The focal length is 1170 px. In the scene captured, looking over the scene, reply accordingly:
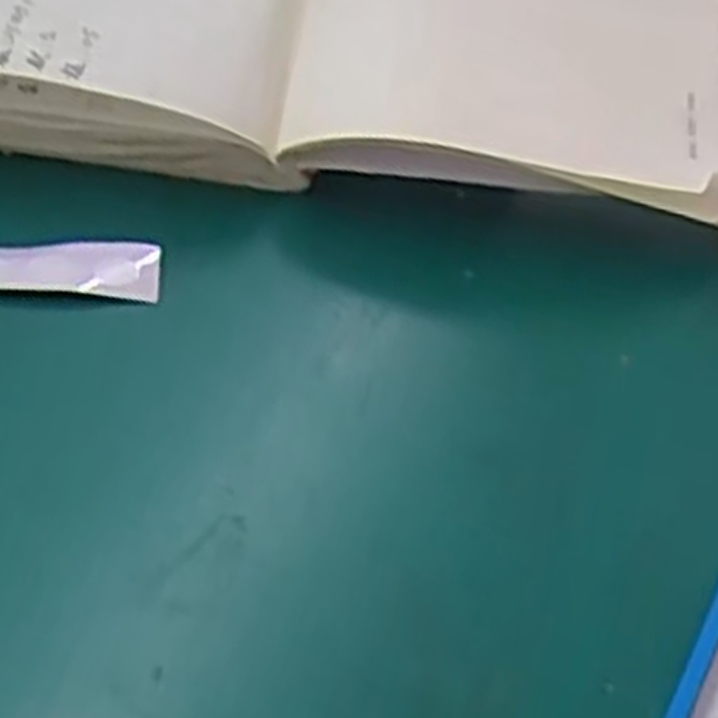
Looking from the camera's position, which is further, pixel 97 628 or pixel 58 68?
pixel 58 68

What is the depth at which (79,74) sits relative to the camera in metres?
0.281

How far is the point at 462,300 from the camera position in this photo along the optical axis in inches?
10.98

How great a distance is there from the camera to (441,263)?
28.7 cm

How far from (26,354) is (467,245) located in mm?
108

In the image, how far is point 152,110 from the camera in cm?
28.3

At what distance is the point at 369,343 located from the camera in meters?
0.257

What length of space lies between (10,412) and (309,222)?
98mm

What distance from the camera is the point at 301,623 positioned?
0.669ft

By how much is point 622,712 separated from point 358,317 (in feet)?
0.355

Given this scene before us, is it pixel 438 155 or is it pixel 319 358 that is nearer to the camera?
pixel 319 358

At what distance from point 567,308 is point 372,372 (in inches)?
2.14

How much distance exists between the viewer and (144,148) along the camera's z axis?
296mm

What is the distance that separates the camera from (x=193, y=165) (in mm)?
299

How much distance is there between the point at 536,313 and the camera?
0.275 metres

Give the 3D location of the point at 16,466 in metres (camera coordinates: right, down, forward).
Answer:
(-0.065, 0.020, 0.225)

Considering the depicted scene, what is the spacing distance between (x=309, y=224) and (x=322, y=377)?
64 mm

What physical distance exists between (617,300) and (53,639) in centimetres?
15.1

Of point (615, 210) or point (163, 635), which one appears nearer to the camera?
point (163, 635)

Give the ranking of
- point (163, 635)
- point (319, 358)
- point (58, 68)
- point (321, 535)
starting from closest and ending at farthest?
1. point (163, 635)
2. point (321, 535)
3. point (319, 358)
4. point (58, 68)

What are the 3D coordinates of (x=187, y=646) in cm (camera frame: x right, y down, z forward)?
(-2.8, 4.8, 19.5)

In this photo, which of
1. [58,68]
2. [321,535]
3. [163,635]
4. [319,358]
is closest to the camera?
[163,635]

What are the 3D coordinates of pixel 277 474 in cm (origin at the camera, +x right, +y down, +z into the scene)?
(-1.6, 2.2, 22.8)
